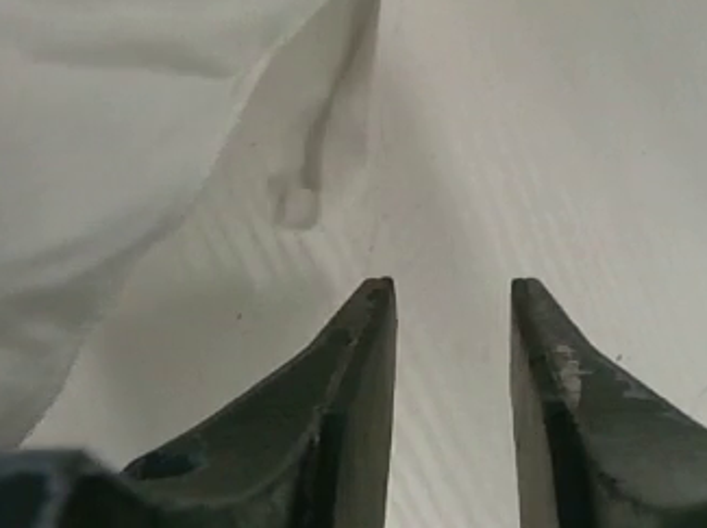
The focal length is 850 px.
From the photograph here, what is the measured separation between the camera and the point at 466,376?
21.1 cm

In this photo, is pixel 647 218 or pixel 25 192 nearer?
pixel 25 192

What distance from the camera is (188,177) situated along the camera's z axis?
10.8 centimetres

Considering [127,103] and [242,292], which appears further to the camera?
[242,292]

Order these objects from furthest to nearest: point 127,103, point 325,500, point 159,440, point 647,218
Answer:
point 647,218, point 159,440, point 127,103, point 325,500

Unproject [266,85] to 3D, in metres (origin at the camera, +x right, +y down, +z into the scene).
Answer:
(-0.020, -0.041, 0.196)

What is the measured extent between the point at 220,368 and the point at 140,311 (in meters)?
0.021

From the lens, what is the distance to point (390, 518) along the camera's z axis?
20.4cm

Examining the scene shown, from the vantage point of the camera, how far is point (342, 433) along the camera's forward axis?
87mm

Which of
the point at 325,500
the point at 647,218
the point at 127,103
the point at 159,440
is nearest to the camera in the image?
the point at 325,500

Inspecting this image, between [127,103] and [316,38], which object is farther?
[316,38]

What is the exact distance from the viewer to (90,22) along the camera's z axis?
9.4 centimetres

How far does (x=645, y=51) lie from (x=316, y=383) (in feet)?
0.566

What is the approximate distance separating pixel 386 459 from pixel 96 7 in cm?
7.9

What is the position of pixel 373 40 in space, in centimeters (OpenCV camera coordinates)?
(0.5, -5.4, 20.4)

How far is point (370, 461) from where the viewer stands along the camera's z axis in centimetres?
11.3

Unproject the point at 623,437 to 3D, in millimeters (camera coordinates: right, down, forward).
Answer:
(26, 17, 80)

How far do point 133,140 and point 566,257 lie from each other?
145mm

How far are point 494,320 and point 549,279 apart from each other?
0.019 m

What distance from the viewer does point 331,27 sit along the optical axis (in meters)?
0.201

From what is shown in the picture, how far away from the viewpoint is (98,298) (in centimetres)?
10.4

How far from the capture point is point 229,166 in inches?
7.60
